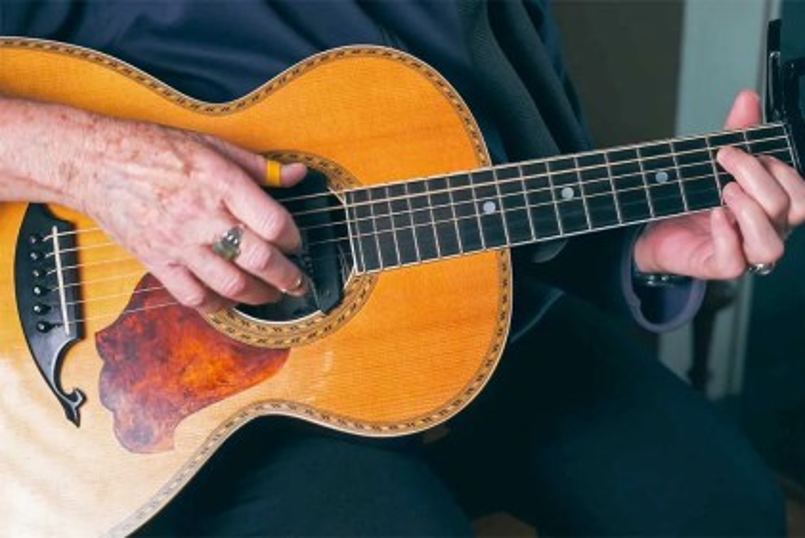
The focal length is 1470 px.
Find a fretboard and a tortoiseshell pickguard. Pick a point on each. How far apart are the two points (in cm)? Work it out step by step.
Fretboard: at (626, 182), depth ≈ 106.5 cm
Tortoiseshell pickguard: at (171, 366), depth ≈ 103.6 cm
Offset across the image ≈ 34.9 cm
Depth offset = 106.5 - 103.6 = 2.9 cm
Distance = sqrt(offset across the image^2 + depth offset^2) = sqrt(34.9^2 + 2.9^2) = 35.0 cm
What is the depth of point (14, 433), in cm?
102.1
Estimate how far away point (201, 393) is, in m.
1.04
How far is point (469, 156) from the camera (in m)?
1.07
